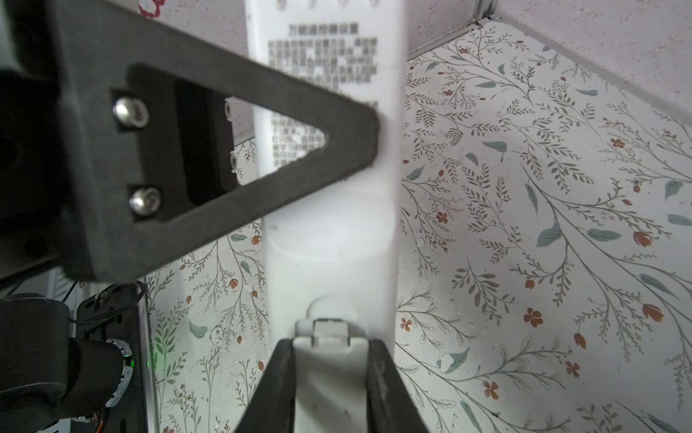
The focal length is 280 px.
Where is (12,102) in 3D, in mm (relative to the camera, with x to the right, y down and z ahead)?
(-74, -24, 56)

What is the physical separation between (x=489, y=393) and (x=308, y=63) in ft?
0.995

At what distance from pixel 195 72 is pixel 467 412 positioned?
31.4 cm

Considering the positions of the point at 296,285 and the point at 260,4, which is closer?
the point at 260,4

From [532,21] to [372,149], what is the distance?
25.02 inches

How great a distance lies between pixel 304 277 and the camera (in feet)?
0.308

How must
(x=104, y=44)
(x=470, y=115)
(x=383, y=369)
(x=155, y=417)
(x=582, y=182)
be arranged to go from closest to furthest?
(x=104, y=44), (x=383, y=369), (x=155, y=417), (x=582, y=182), (x=470, y=115)

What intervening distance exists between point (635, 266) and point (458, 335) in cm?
19.6

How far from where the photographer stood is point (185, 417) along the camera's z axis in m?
0.280

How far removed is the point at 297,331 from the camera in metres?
0.099

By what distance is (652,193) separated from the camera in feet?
1.095

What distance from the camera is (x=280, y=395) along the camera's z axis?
0.070 metres

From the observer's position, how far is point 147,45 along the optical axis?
0.060m

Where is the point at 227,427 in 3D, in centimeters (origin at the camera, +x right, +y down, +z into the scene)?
(-11.7, 19.1, 27.3)

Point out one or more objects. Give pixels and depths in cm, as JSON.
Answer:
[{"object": "remote", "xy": [327, 223], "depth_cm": 9.0}, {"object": "pale grey lid", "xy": [331, 399], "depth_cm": 9.6}]

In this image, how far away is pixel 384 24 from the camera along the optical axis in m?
0.075

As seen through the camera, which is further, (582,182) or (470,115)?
(470,115)

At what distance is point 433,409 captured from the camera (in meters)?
0.265
